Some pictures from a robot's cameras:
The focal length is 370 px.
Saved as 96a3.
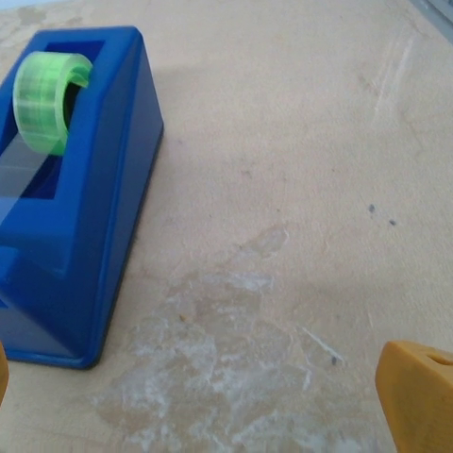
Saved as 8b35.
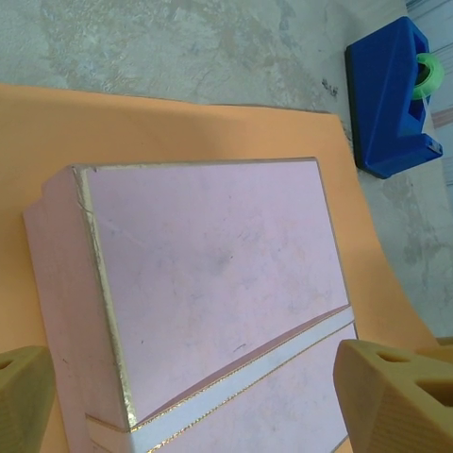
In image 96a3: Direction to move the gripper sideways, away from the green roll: right.
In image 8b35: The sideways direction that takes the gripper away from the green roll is left.
